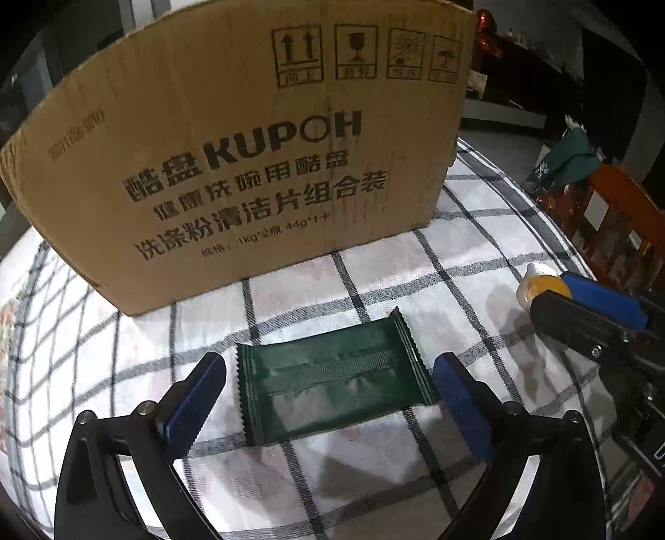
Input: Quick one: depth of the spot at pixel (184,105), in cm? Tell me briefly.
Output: The camera sees the spot at pixel (184,105) at a depth of 6.1 cm.
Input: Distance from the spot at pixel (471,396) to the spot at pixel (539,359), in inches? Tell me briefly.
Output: Going straight from the spot at pixel (539,359) to the spot at pixel (471,396) covers 3.6 in.
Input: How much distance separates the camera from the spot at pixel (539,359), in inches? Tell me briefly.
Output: From where the picture was taken, the spot at pixel (539,359) is about 4.5 in away.
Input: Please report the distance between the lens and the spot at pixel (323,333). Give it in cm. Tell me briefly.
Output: Looking through the camera, the spot at pixel (323,333) is about 12.7 cm away.
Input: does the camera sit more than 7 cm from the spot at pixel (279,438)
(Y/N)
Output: Y
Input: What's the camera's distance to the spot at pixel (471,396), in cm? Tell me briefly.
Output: Measured from the camera, the spot at pixel (471,396) is 7.3 cm away.
